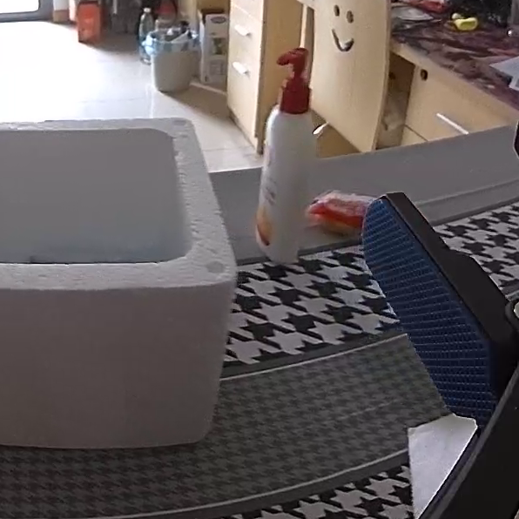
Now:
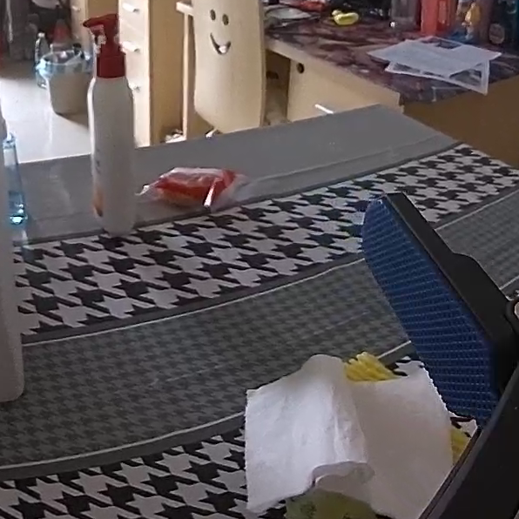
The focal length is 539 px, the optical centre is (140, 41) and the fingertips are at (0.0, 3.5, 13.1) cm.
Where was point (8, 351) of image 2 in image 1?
[207, 402]
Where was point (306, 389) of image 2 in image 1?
[465, 430]
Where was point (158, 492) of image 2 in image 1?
out of view
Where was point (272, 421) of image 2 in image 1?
[435, 460]
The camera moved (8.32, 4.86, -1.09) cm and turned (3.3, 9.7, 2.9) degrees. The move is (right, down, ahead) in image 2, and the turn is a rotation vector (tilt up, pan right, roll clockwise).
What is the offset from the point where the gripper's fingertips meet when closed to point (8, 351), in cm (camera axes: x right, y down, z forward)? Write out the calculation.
In image 1: (207, 402)
Lens distortion: too large to triangulate
Depth: about 26.1 cm
Right of the camera: about -7.4 cm
Down from the camera: about 17.5 cm
From the fingertips = (right, down, depth) - fingertips = (-7.4, 17.5, 26.1) - (0.0, 3.5, 13.1) = (-7.4, 14.0, 13.0) cm
Between the fingers? no
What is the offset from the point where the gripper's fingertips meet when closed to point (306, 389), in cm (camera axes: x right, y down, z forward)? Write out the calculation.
In image 1: (465, 430)
Lens distortion: too large to triangulate
Depth: about 25.0 cm
Right of the camera: about 9.5 cm
Down from the camera: about 19.9 cm
From the fingertips = (right, down, depth) - fingertips = (9.5, 19.9, 25.0) - (0.0, 3.5, 13.1) = (9.5, 16.4, 11.9) cm
Between the fingers? no
